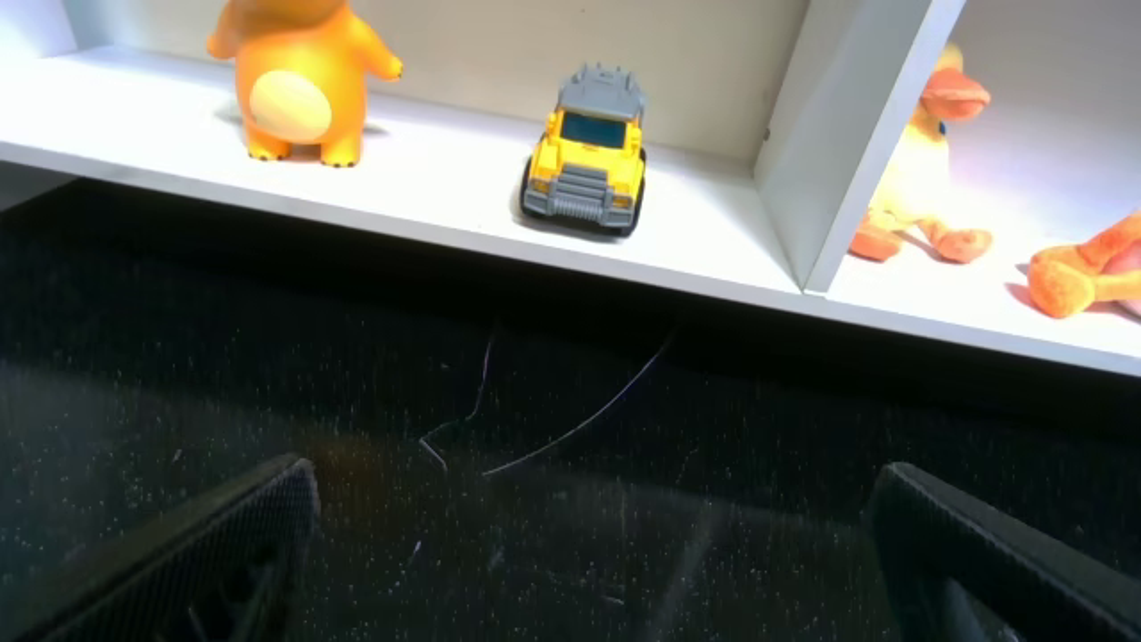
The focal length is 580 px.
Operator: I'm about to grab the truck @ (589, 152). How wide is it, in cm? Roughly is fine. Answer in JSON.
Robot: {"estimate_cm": 5}
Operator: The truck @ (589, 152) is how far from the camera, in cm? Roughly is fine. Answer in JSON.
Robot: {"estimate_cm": 29}
